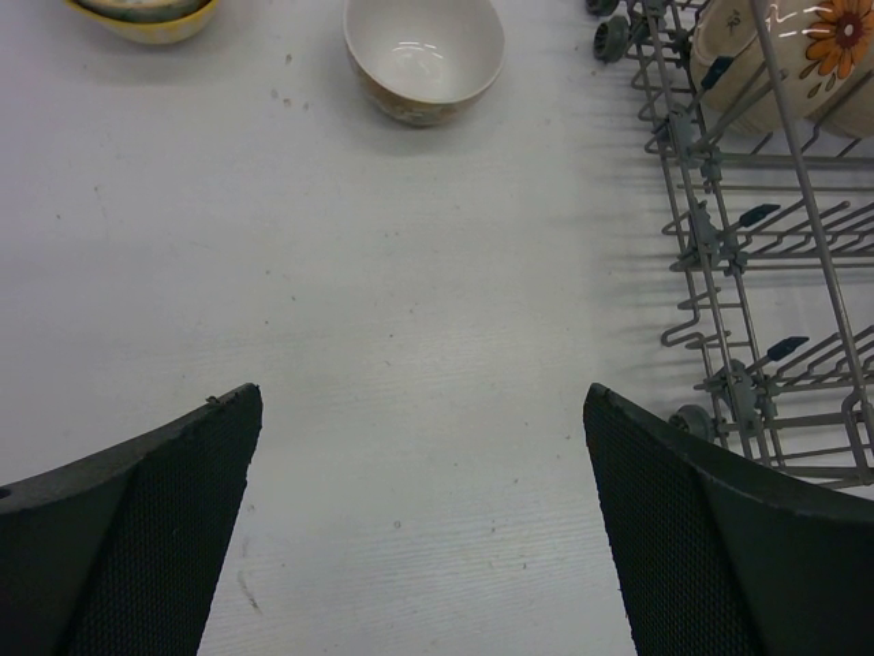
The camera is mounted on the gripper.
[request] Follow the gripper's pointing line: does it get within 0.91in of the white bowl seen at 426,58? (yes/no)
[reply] No.
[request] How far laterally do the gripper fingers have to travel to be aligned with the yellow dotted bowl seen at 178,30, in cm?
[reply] Left by 17.0cm.
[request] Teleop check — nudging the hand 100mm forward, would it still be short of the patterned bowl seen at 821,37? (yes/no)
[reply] Yes.
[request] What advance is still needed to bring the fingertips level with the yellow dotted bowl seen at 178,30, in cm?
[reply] 30.8cm.
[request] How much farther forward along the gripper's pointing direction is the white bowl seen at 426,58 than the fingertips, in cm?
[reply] 36.9cm.
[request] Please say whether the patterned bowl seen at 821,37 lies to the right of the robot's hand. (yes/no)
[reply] Yes.
